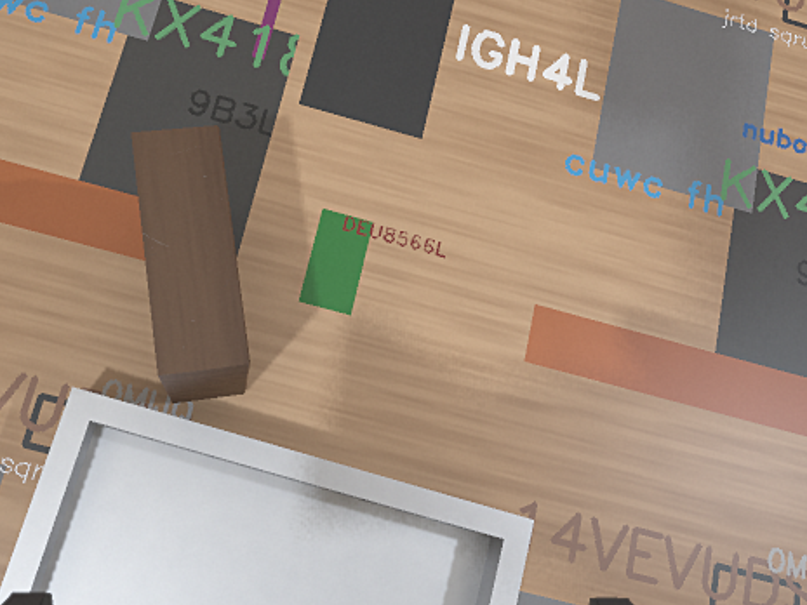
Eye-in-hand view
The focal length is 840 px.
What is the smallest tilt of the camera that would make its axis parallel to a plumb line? 18°
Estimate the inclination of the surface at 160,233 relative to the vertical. 90°
